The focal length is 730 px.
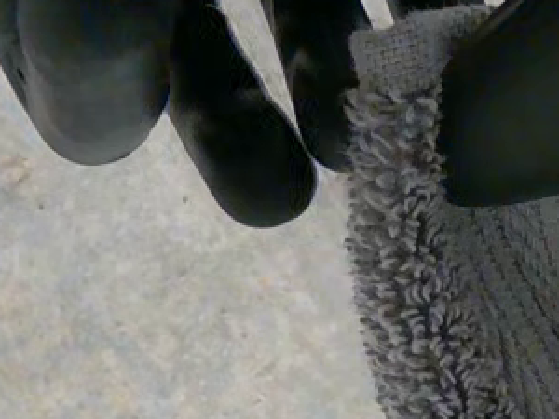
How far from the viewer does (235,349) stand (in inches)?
27.43

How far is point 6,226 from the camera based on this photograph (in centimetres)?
68.5

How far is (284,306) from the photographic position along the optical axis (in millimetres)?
707

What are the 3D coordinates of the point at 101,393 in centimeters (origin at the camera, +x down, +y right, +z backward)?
(16.7, -15.9, -67.8)

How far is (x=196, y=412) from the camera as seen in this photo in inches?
27.02

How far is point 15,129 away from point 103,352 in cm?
21.5

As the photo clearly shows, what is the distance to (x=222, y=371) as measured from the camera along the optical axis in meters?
0.69

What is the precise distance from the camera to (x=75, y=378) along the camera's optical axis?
0.68 meters

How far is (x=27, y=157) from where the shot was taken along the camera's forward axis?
69.3cm

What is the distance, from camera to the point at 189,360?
0.69 meters

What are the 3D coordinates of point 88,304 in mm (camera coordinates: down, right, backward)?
(87, -171, -686)

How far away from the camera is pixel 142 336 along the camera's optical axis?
0.69m

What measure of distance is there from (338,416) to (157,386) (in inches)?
6.82

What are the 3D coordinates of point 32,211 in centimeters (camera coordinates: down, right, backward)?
(0.3, -21.8, -68.8)
